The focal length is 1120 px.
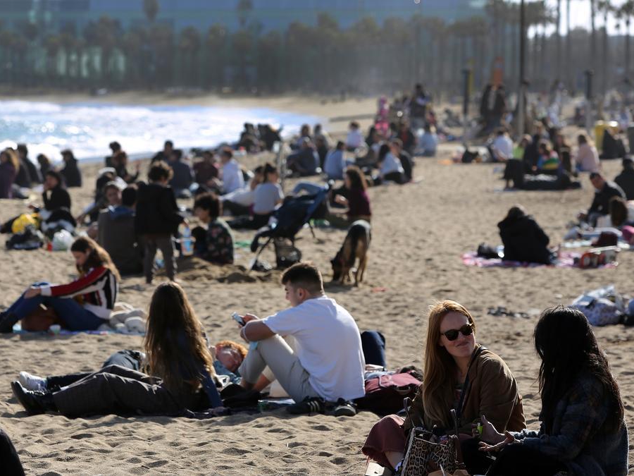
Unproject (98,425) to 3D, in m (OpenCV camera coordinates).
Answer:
(-1.22, 1.05, 6.25)

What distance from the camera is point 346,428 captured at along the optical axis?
246 inches

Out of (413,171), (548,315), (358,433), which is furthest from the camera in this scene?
(413,171)

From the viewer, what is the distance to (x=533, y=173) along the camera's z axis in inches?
845

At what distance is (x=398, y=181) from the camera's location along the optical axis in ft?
72.3

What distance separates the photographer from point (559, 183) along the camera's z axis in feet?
66.1

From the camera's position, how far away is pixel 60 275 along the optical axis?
12051 millimetres

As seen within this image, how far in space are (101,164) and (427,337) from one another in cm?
2911

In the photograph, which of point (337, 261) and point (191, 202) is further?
point (191, 202)

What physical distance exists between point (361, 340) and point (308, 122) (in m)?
63.9

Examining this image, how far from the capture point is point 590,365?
4.00 meters

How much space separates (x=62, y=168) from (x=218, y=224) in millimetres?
12260

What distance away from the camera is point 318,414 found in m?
6.50

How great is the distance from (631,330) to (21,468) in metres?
6.14

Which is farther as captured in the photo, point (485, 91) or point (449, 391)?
point (485, 91)

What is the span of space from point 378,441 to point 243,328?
1.66 metres

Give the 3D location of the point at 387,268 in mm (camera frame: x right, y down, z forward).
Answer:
(802, 343, 12731)

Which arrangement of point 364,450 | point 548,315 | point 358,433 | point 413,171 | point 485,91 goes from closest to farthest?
point 548,315 → point 364,450 → point 358,433 → point 413,171 → point 485,91

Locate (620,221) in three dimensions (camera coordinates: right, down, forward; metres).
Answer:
(3.80, -0.21, 14.14)

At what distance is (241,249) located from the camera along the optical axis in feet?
45.0

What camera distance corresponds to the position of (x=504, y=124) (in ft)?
107

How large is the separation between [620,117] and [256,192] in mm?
30528

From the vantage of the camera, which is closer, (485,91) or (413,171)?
(413,171)
